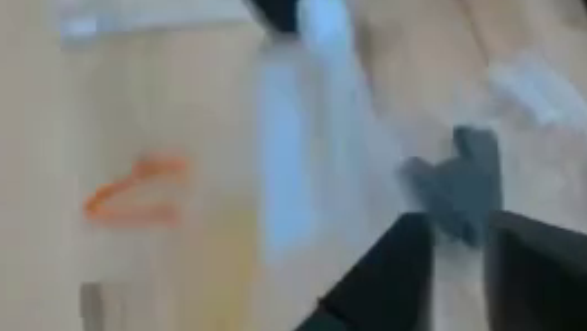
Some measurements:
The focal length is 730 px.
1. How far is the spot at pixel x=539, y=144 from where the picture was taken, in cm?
44 cm.
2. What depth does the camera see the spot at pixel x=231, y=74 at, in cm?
43 cm.
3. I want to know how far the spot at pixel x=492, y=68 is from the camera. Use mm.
465 mm.
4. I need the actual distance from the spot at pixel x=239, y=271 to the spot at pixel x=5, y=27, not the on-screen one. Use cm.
19 cm.
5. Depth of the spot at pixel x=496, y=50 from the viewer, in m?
0.47 m.
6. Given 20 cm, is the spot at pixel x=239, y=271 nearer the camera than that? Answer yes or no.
No.
